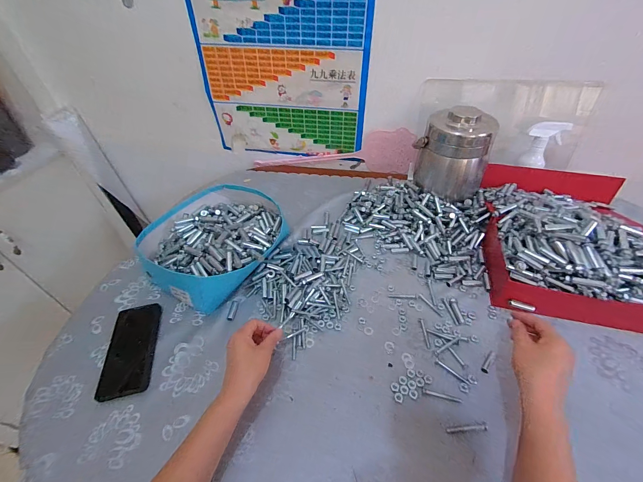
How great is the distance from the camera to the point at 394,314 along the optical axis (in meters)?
0.54

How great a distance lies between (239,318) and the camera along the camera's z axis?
549 mm

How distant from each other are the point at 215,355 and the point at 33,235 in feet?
3.20

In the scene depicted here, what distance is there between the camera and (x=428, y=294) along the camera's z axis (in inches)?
22.33

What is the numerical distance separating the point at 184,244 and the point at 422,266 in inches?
20.00

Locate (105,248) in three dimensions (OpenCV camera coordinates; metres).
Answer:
(-0.950, 0.033, 1.262)

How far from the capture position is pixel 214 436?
1.174 ft

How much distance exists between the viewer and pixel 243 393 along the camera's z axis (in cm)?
38.7

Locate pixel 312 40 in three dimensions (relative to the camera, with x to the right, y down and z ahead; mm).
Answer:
(-21, -498, 713)

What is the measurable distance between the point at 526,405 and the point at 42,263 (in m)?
1.46

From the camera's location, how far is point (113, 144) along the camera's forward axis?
115.2 cm

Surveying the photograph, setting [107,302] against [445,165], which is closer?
[107,302]

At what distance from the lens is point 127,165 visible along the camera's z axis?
3.970 ft

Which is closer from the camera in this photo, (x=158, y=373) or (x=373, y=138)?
(x=158, y=373)

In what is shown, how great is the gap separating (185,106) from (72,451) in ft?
4.27

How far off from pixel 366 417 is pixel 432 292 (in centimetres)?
26.6

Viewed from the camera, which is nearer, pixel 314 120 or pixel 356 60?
pixel 356 60

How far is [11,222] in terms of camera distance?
3.072 feet

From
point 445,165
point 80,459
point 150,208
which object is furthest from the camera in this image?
point 150,208

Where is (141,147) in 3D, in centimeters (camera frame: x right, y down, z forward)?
(-77.1, -40.1, 123.0)

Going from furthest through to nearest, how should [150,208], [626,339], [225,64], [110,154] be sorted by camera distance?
1. [150,208]
2. [110,154]
3. [225,64]
4. [626,339]

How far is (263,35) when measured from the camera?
729mm

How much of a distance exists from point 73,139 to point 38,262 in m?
0.47
